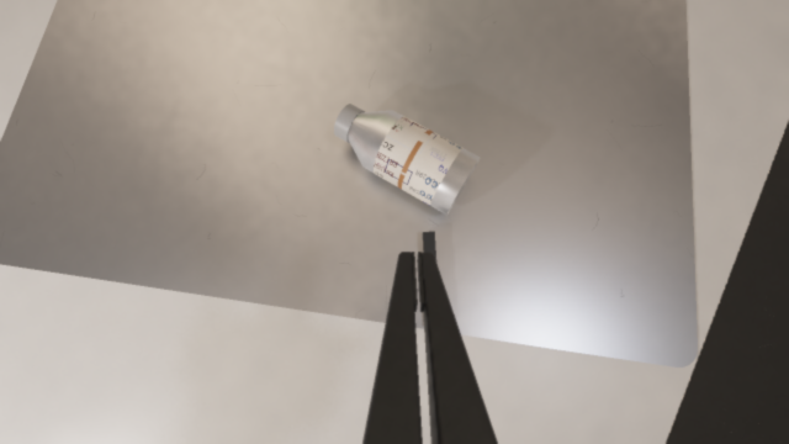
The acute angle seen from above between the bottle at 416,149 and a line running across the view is 32°.
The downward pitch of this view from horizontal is 77°.
